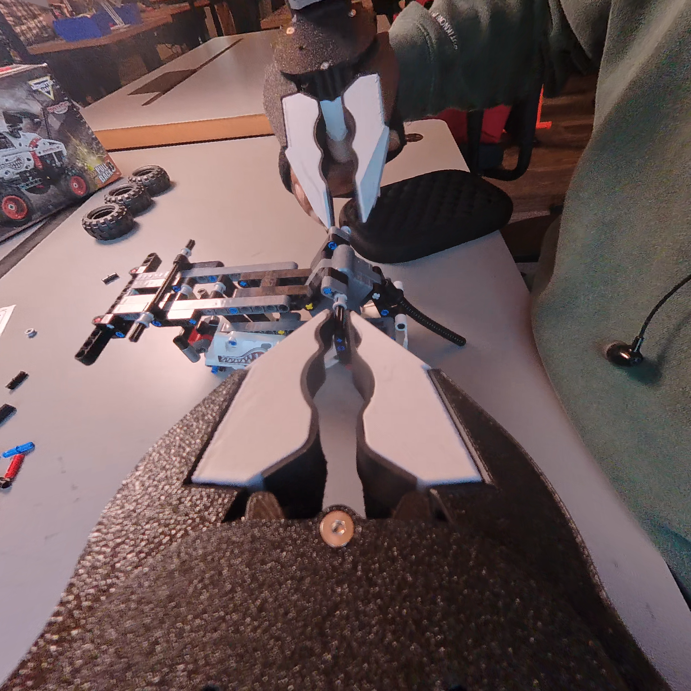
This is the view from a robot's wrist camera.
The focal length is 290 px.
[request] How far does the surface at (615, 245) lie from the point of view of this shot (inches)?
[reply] Approximately 6.8 in.
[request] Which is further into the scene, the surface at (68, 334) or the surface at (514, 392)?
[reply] The surface at (68, 334) is further.
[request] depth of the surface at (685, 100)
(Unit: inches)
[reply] Around 5.5 in.
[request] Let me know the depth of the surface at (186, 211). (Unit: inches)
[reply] Roughly 15.9 in from the viewpoint.
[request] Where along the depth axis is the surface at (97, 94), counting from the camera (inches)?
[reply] It's roughly 98.1 in from the lens.
